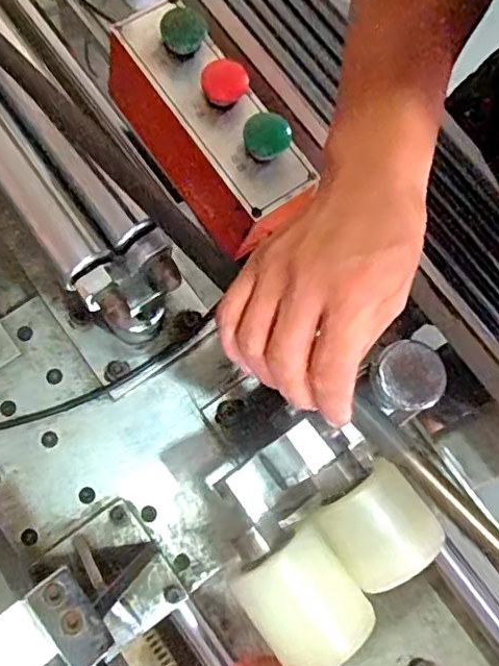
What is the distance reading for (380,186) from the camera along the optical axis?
1.092 feet

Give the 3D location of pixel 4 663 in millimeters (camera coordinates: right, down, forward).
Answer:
(-109, 147, 254)

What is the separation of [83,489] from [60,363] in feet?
0.376

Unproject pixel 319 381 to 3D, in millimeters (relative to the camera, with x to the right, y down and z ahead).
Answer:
(35, 26, 314)

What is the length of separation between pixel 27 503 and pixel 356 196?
0.377 meters

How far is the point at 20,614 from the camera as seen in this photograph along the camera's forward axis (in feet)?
0.870

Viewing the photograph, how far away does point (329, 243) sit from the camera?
319 mm

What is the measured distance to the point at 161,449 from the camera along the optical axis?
0.529 meters

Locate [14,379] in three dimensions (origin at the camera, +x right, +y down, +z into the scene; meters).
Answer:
(-0.214, 0.043, 0.522)

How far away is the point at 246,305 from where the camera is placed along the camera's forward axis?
1.092ft

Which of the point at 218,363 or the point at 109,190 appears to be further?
the point at 218,363

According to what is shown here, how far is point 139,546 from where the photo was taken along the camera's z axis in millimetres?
504

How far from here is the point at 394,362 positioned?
404 millimetres

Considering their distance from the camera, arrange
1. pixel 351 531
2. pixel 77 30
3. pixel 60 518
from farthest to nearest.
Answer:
1. pixel 77 30
2. pixel 60 518
3. pixel 351 531

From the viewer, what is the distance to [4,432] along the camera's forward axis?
1.668 feet

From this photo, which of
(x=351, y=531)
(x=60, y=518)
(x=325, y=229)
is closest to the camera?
(x=325, y=229)

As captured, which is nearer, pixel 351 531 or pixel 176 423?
pixel 351 531

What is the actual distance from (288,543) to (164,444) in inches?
7.12

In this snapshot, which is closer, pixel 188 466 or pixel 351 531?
pixel 351 531

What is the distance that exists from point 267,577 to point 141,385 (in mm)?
219

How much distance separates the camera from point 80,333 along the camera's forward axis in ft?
1.735

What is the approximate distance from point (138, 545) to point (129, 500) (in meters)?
0.038

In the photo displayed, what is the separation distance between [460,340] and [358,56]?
33.0 centimetres
